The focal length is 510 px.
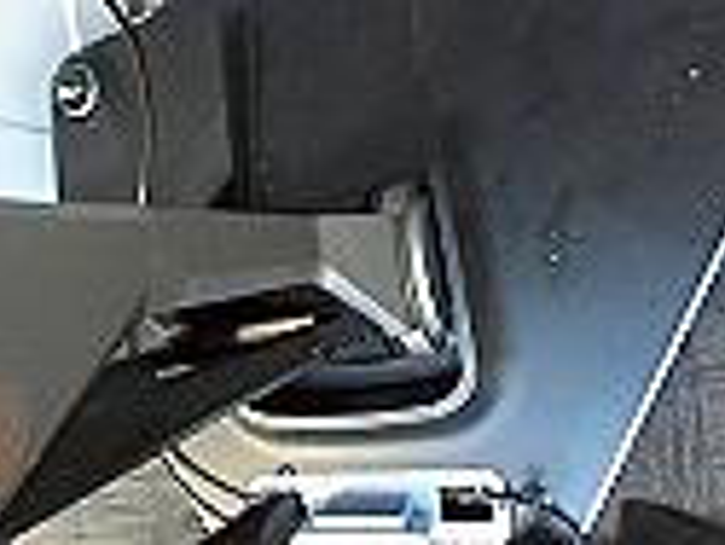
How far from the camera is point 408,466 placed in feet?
1.403

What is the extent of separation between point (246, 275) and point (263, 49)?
0.373m

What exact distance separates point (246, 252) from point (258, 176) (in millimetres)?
320

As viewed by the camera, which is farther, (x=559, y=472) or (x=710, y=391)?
(x=710, y=391)

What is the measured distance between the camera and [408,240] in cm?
35.6

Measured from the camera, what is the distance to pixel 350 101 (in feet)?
1.539

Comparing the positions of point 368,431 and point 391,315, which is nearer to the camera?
point 391,315

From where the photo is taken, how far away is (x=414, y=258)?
1.167 feet

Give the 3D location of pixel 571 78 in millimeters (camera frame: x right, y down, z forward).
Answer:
(166, -154, 398)

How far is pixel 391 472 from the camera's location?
0.432 m

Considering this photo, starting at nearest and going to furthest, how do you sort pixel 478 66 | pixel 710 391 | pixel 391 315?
pixel 391 315
pixel 478 66
pixel 710 391

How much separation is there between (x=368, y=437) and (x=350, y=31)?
36.6 centimetres

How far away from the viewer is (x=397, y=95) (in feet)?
1.488

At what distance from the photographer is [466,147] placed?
427 mm

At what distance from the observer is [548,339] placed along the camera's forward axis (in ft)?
1.286

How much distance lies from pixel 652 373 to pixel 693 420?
38.1cm

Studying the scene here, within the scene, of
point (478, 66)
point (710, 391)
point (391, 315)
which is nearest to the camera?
point (391, 315)

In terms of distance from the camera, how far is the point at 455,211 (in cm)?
42.5

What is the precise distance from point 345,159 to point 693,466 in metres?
0.611

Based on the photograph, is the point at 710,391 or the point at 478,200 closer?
the point at 478,200

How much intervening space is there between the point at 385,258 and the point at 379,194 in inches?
3.11

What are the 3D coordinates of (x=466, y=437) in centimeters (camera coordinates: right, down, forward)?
(8.6, 13.5, 41.1)

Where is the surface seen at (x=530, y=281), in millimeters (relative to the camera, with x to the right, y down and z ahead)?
(134, 7, 399)
